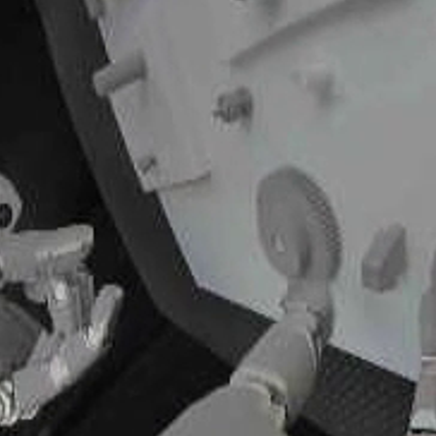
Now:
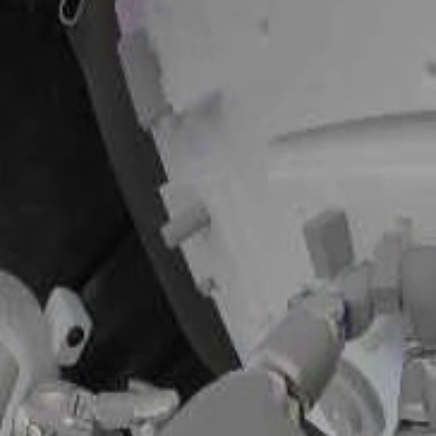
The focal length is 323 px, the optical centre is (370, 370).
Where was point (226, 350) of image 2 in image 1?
[180, 273]
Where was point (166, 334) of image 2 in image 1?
[139, 314]
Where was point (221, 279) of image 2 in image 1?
[161, 152]
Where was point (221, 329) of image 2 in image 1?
[173, 243]
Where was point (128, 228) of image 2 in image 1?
[95, 203]
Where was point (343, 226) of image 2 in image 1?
out of view
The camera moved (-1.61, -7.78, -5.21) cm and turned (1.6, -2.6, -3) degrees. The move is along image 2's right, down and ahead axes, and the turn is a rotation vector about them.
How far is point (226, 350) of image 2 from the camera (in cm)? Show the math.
Same point in image 1: (180, 273)
Lens distortion: too large to triangulate
Depth ≈ 42.4 cm
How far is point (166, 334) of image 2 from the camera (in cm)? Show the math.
Same point in image 1: (139, 314)
Lens distortion: too large to triangulate
Depth ≈ 123.0 cm
